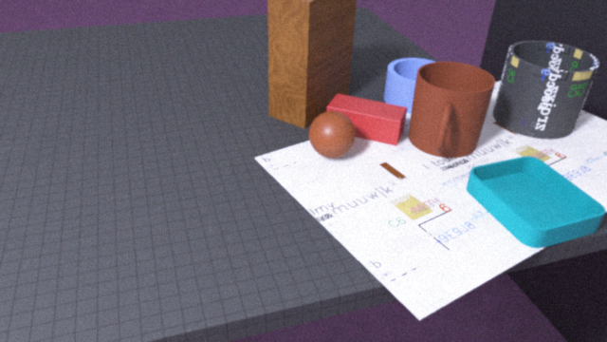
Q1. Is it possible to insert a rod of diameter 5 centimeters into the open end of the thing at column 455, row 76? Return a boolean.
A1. True

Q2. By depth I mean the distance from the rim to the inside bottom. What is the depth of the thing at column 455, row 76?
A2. Around 8 centimeters.

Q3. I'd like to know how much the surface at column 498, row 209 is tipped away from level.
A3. Around 90°.

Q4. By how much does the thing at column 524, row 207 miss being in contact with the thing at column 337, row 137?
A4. Around 14 centimeters.

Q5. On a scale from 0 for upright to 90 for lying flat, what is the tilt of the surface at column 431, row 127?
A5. Around 2°.

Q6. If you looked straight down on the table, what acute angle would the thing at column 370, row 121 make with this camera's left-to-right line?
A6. Around 21°.

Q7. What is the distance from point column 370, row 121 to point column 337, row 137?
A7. Around 8 centimeters.

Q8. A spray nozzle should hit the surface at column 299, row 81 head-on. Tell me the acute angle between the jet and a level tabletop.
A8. Around 0°.

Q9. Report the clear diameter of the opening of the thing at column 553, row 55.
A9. Around 10 centimeters.

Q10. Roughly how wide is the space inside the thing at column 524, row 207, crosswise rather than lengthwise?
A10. Around 9 centimeters.

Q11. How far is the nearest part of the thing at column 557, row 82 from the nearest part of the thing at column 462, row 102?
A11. Around 6 centimeters.

